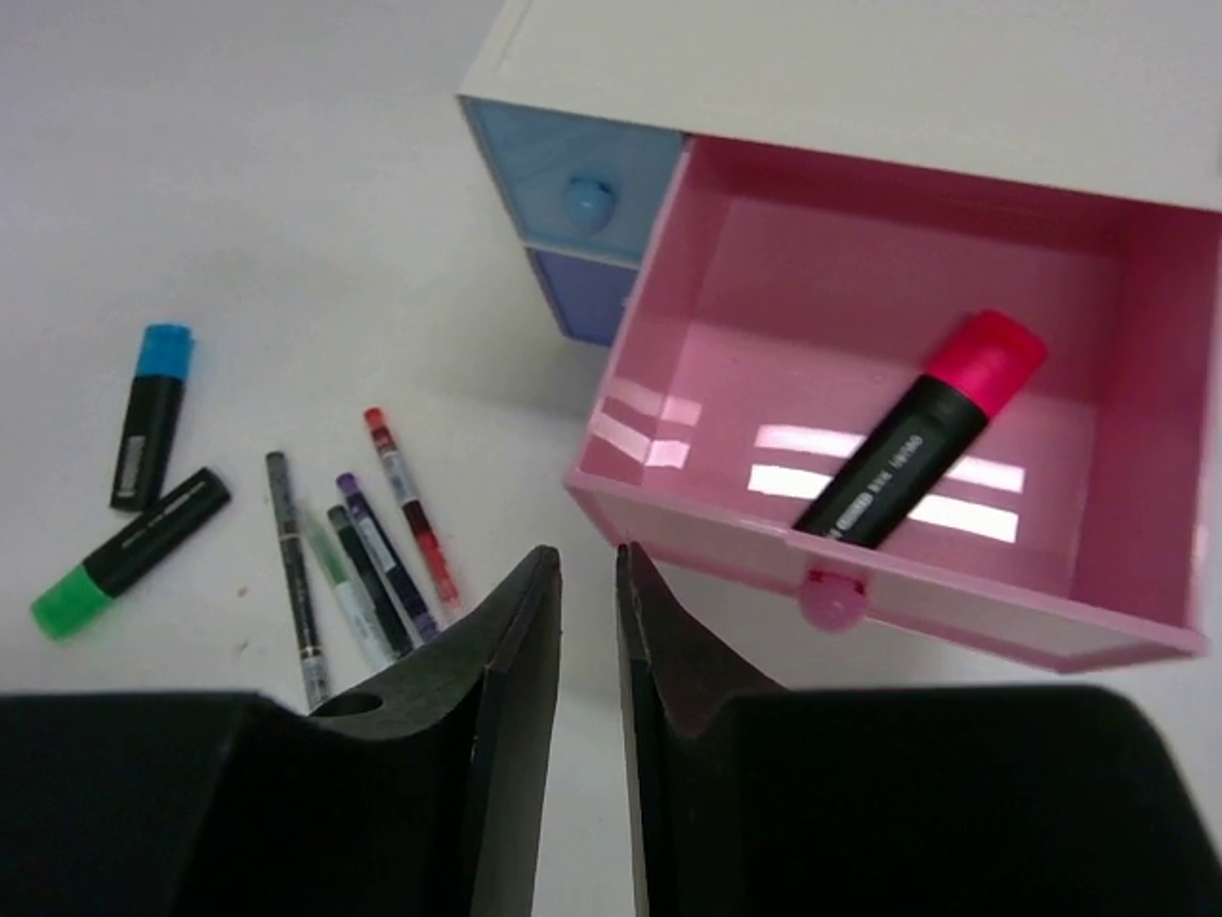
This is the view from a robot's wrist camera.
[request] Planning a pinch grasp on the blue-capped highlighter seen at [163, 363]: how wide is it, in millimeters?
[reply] Roughly 25 millimeters.
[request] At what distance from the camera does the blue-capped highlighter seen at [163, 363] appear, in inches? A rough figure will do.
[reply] That's 16 inches.
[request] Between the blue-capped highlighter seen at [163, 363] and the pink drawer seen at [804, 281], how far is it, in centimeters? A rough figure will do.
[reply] Roughly 34 centimeters in a straight line.
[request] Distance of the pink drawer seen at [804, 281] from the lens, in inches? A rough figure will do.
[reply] About 11 inches.
